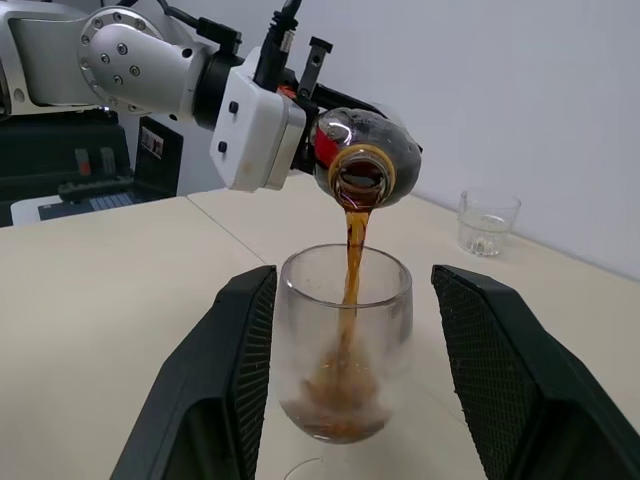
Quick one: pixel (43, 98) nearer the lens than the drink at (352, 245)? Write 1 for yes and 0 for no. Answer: 0
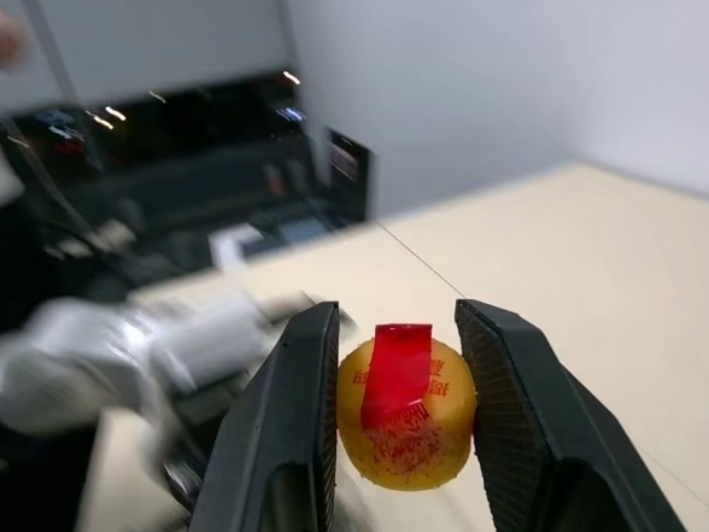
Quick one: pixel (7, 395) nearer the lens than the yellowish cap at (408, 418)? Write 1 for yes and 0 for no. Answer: 0
